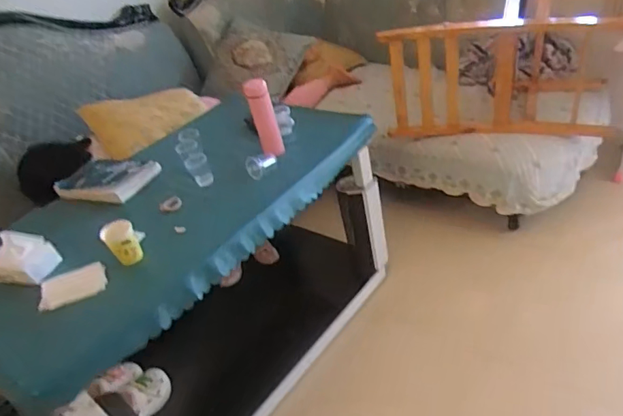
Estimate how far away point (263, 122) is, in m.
1.42
